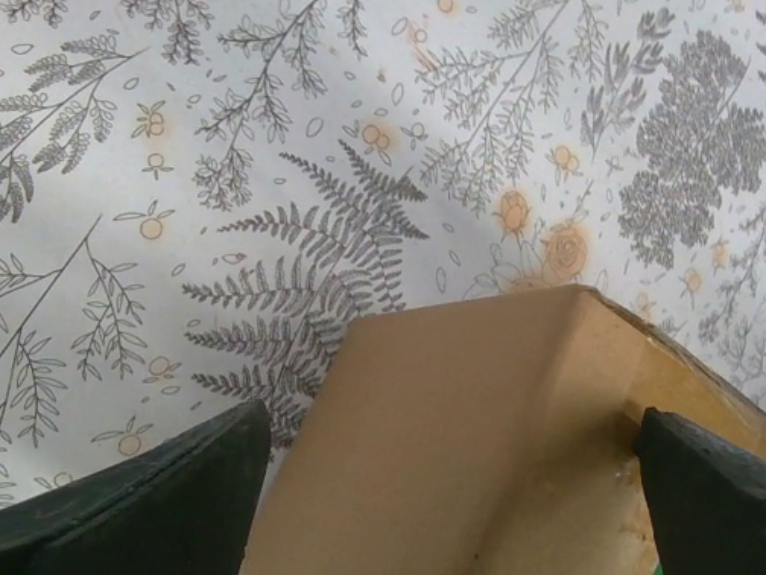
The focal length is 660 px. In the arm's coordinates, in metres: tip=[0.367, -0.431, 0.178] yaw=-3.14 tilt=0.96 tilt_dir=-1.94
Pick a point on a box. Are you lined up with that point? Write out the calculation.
Box: at (452, 557)
Where the gripper would land if lowered vertically: (285, 384)
Gap right in the image ≈ -0.006 m (measured parallel to the ground, though from here the point appears right of the landing spot)
Gap up in the image ≈ -0.026 m
Image right, in the arm's axes = (cos(yaw), sin(yaw)) = (cos(-3.14), sin(-3.14)) = (-1.000, -0.002)
Image up, in the arm's axes = (-sin(yaw), cos(yaw)) = (0.002, -1.000)
Move = gap right · image right + gap up · image up = -0.006 · (-1.000, -0.002) + (-0.026) · (0.002, -1.000) = (0.006, 0.026) m
New position = tip + move = (0.367, -0.431) + (0.006, 0.026) = (0.373, -0.405) m
Length of the move = √(0.006² + 0.026²) = 0.027 m
Lined up (within 0.02 m)? 0.027 ≥ 0.02, so no
